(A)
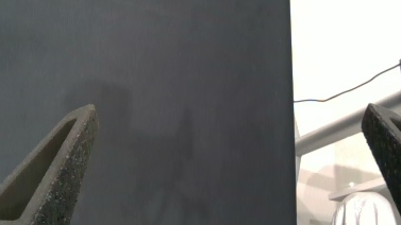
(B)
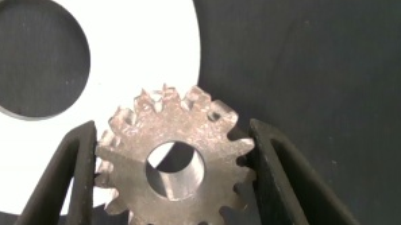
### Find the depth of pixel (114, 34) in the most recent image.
About 7.0 inches

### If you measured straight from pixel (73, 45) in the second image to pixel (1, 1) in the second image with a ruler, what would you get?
About 1.3 inches

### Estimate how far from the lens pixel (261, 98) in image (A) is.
About 17.4 inches

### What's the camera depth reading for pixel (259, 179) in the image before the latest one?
About 15.8 inches

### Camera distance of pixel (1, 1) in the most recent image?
About 6.8 inches

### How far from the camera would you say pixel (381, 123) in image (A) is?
About 4.4 inches

